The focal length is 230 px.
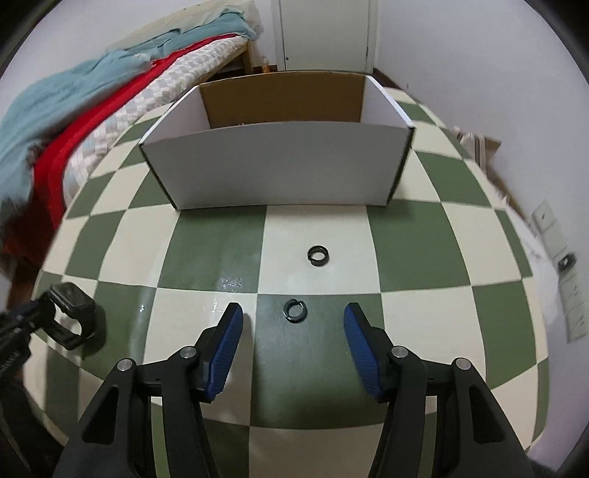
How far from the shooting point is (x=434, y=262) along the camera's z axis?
0.462 feet

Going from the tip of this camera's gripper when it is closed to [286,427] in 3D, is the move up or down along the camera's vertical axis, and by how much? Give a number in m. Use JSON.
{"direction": "down", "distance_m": 0.060}

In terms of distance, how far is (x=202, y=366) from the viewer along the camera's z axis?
0.217ft

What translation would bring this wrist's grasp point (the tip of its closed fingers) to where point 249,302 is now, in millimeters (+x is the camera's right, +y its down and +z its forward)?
(-28, -4, 6)

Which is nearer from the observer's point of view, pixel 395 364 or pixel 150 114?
pixel 395 364

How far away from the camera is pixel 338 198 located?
16.4 centimetres

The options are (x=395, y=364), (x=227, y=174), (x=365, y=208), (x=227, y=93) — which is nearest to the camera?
(x=395, y=364)

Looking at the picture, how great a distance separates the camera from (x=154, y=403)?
99 millimetres

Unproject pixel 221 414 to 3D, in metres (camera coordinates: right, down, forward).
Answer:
(-0.040, 0.093, 0.099)

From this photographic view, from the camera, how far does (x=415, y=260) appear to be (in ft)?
0.47

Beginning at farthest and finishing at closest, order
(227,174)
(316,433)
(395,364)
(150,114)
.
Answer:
1. (150,114)
2. (227,174)
3. (316,433)
4. (395,364)

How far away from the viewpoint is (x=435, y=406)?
3.65 inches

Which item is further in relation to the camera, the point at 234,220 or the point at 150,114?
the point at 150,114

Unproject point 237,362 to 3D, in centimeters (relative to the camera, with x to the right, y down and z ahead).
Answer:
(-3.2, 6.4, 11.6)

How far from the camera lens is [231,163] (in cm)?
13.8

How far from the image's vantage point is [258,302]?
0.442ft

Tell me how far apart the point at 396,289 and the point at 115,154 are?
418mm

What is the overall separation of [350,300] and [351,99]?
0.20m

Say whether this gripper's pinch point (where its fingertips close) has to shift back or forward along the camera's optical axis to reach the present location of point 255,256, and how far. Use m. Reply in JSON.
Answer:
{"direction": "forward", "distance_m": 0.022}

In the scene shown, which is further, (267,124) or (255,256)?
(255,256)

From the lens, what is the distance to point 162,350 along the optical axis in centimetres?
11.9

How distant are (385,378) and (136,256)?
19.0 centimetres

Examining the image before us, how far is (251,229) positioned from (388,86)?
2071 millimetres

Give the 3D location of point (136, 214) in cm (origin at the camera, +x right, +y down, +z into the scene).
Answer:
(-15.3, -3.4, 18.1)

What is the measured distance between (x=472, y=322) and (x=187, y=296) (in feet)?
0.65

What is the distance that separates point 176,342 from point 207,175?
0.377 feet

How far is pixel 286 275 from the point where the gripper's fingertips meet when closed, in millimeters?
25
